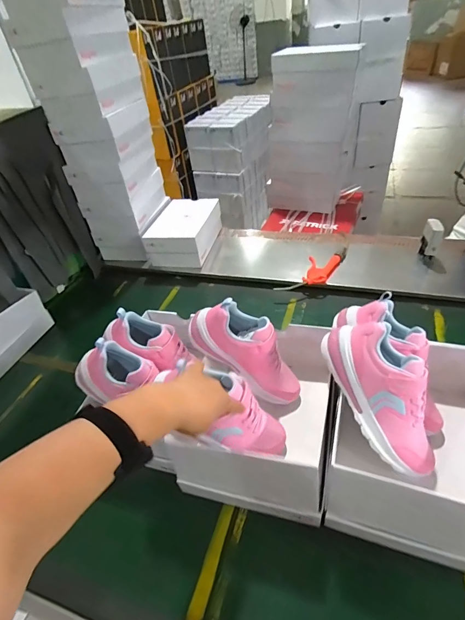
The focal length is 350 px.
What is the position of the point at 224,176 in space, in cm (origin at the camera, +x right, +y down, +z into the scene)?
(-5.5, -86.5, 227.4)

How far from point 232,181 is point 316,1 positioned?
38.17 inches

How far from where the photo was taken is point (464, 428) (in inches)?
24.34

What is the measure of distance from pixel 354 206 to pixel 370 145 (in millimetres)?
525

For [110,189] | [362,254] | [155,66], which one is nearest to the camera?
[110,189]

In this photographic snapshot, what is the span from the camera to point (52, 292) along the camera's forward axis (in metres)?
0.991

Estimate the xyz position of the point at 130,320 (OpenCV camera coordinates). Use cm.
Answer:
(-19.1, 1.9, 65.4)

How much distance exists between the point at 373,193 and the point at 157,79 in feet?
4.489

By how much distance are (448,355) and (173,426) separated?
23.67 inches

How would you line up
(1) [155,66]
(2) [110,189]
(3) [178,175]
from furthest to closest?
(3) [178,175] > (1) [155,66] > (2) [110,189]

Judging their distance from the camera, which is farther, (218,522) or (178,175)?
(178,175)

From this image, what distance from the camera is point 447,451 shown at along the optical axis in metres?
0.601

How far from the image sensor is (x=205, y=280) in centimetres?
105.9

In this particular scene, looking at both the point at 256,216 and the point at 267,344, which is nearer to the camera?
the point at 267,344

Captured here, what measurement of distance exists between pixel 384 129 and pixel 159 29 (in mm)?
1370

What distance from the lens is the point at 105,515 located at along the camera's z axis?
518mm

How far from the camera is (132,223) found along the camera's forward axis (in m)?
1.038

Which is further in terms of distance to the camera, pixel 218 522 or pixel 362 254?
pixel 362 254

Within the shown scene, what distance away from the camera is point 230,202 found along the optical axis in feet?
7.362

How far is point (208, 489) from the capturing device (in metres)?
0.560

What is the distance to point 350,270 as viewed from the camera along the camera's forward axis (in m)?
1.098

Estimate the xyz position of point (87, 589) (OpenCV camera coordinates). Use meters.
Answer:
(-0.196, 0.378, 0.473)

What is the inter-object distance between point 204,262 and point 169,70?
5.265 ft
